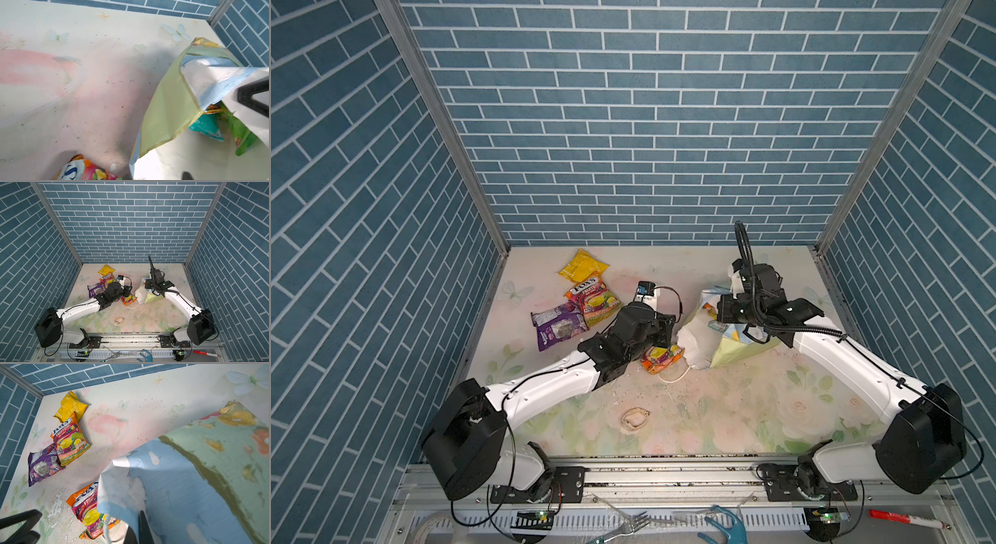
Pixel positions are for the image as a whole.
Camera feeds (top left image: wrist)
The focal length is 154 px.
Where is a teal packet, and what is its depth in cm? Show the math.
Pixel: (205, 127)
Edges: (205, 135), (214, 113)
Apparent span = √((214 − 205)² + (135 − 113)²) = 24 px
True span ≈ 4.8 cm
Depth = focal length × true span / apparent span = 154 × 4.8 / 24 = 30.8 cm
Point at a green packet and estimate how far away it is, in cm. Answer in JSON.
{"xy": [243, 137], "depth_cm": 27.5}
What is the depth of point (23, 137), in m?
0.234
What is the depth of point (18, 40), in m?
0.309
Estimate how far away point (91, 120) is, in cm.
28.4
